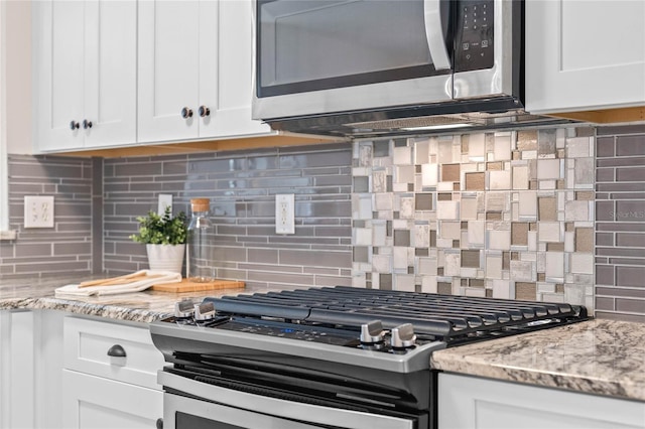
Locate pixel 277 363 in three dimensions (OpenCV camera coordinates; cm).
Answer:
(-9, 30, 170)

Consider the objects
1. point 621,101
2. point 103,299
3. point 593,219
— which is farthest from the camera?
point 103,299

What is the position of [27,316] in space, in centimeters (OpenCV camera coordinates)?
(-90, 31, 254)

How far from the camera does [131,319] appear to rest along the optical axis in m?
2.18

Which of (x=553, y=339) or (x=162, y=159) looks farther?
(x=162, y=159)

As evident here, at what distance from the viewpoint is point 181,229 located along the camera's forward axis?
3.04 m

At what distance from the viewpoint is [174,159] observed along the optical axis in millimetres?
3152

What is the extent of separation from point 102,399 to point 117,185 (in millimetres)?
1244

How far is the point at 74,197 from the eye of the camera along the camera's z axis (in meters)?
3.39

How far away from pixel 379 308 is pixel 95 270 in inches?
74.4

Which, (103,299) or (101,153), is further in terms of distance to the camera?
(101,153)

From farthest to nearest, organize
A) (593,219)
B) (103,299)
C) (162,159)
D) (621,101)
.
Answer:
(162,159) > (103,299) > (593,219) > (621,101)

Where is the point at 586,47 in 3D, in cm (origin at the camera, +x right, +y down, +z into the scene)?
(53, -33, 167)

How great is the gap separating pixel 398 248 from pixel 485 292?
0.99ft

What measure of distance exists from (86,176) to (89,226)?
0.20 meters

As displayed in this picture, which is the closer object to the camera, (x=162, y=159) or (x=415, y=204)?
(x=415, y=204)

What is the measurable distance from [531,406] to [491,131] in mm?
954

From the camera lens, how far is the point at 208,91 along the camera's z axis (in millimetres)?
2465

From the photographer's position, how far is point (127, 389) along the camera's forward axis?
228 centimetres

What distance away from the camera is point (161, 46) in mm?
2627

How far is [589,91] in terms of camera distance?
5.46 ft

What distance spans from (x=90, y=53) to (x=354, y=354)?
5.98 ft

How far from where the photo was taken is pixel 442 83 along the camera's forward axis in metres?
1.82
